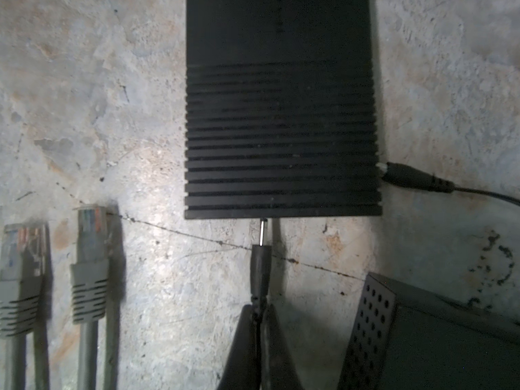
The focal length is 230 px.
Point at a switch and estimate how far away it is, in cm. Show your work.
Position in the image: (283, 125)
Endpoints: (186, 102), (374, 102)
Apparent size = 374 − 186 = 188 px
Real size ≈ 6.7 cm
Distance = focal length × real size / apparent size = 230 × 6.7 / 188 = 8.2 cm
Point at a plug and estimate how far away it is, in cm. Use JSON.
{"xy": [261, 264], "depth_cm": 9.1}
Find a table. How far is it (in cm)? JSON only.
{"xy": [27, 90], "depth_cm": 11.2}
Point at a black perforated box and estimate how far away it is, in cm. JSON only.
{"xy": [452, 345], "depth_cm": 7.3}
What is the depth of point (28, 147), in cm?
11.0
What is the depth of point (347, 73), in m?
0.082
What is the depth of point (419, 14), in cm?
10.6
